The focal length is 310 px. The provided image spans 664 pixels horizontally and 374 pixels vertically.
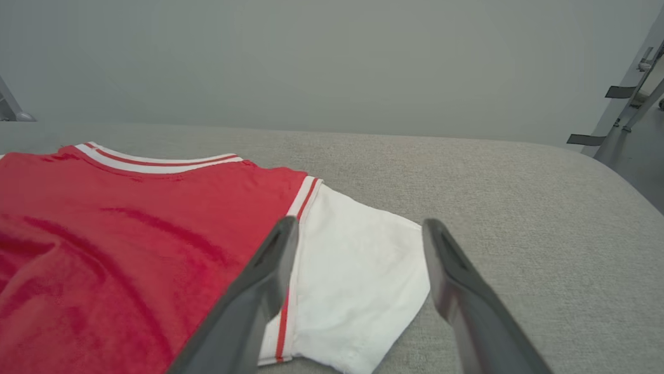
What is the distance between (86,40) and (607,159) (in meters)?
1.551

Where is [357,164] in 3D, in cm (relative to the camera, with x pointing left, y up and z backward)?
(-2.7, 2.2, -31.6)

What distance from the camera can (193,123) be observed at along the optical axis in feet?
1.988

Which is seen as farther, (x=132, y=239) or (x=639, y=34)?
(x=639, y=34)

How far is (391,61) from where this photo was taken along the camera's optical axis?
486 mm

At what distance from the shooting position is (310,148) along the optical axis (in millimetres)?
341

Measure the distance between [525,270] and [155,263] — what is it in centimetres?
25.6

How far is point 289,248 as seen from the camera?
0.328 feet

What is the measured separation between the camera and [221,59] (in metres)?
0.522

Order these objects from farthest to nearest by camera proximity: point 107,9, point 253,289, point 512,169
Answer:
point 107,9, point 512,169, point 253,289

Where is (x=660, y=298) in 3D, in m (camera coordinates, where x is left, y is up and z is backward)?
(-0.238, -0.081, -0.201)

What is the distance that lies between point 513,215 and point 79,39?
0.700m

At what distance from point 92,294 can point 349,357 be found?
0.157m

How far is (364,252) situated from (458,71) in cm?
38.7

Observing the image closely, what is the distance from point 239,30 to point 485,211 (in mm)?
443

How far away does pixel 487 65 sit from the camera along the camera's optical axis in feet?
1.545

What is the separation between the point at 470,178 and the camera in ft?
0.997

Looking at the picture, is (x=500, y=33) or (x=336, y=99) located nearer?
(x=500, y=33)

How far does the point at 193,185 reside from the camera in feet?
0.871

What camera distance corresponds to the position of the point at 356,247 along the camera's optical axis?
228 millimetres

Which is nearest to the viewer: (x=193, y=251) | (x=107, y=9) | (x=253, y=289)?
(x=253, y=289)

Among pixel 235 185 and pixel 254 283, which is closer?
pixel 254 283

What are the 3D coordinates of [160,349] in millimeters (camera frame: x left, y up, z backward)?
(90, -86, -164)
